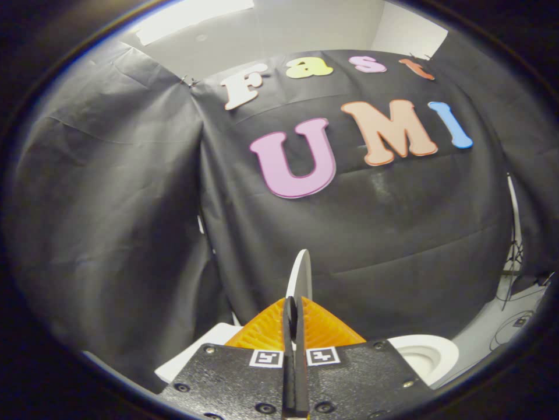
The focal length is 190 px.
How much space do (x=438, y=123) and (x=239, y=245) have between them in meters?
1.06

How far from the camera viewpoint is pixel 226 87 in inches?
34.20

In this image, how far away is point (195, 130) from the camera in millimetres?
757

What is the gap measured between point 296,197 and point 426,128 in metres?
0.67

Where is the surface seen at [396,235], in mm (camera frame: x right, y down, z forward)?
(391, 100, 539)

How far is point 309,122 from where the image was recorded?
68.4cm

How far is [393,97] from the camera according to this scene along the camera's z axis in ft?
1.93

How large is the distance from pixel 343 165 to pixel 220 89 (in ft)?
3.11

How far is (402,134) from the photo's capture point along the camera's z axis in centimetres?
56.7

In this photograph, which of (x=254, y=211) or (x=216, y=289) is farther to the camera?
(x=254, y=211)

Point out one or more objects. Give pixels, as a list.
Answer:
- white ceramic bowl [426, 353]
- thin white plastic toilet lid [300, 275]

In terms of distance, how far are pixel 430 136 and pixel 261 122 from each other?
748 mm

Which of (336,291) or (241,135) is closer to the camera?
(336,291)

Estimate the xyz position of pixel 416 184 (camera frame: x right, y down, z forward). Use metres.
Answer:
(0.485, -0.111, 0.536)

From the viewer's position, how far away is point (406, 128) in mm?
564

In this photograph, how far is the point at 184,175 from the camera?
62.0 centimetres

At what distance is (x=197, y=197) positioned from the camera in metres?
0.68
